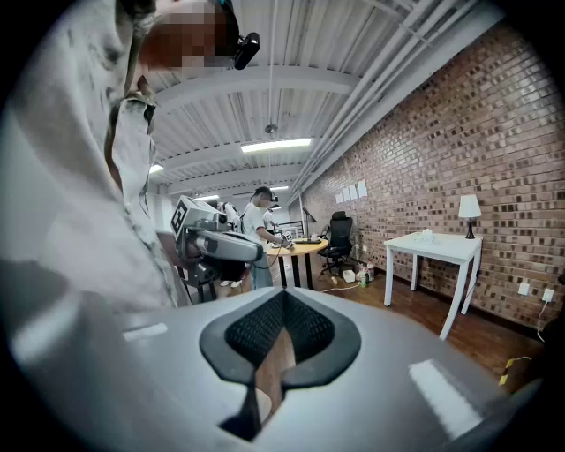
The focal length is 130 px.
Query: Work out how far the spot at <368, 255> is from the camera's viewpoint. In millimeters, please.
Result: The depth is 2160mm.
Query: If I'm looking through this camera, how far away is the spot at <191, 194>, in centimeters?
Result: Roughly 461.3cm.
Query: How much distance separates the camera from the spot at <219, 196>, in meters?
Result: Close to 4.822m.
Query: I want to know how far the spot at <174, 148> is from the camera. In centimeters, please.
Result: Somewhere near 218.6cm.
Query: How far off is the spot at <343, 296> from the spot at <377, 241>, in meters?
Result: About 1.066m.
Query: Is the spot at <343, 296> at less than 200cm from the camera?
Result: yes
